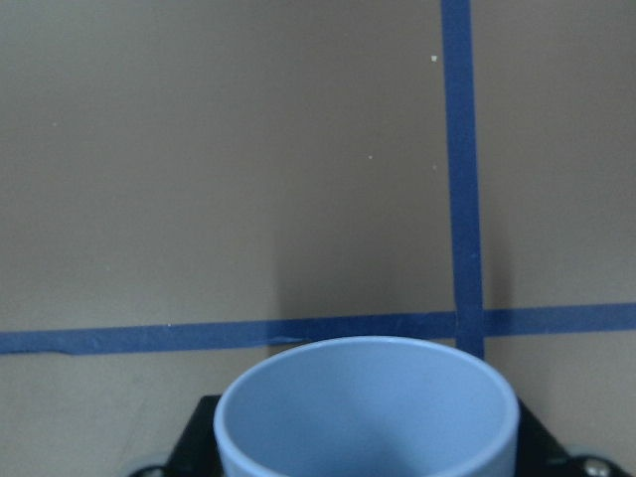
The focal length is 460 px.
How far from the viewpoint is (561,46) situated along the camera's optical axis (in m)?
0.157

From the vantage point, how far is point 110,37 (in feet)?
0.531

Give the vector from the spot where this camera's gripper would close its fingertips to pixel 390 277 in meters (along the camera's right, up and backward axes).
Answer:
(0.013, 0.044, -0.005)

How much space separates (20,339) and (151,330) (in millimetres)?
50

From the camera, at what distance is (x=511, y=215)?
163 mm

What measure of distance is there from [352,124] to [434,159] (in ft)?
0.103

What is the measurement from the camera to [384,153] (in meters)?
0.162

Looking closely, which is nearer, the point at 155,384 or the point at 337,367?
the point at 337,367

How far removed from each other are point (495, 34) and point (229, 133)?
0.322 ft

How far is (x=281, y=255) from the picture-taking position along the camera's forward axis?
0.546 ft

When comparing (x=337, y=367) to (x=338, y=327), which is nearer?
(x=337, y=367)

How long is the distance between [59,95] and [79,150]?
0.021 meters

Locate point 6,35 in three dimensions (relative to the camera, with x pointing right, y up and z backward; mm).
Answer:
(-111, 73, -163)

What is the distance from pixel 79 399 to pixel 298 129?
0.424 ft

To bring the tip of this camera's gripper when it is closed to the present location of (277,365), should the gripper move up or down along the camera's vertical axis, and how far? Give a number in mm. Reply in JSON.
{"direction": "up", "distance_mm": 18}

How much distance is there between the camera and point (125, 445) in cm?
17.4

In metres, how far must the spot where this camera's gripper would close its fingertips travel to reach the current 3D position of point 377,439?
0.019

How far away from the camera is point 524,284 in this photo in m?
0.164

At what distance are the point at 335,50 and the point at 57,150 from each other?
0.106 m

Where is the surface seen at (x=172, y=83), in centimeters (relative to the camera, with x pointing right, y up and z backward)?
(-5.2, 5.5, -16.3)

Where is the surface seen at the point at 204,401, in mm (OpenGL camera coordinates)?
(-35, -50, -142)

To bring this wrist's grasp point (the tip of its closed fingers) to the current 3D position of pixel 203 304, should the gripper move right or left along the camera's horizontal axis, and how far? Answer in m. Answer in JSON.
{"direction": "left", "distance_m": 0.055}

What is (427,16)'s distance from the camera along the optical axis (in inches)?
6.22

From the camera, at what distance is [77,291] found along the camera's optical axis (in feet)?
0.557
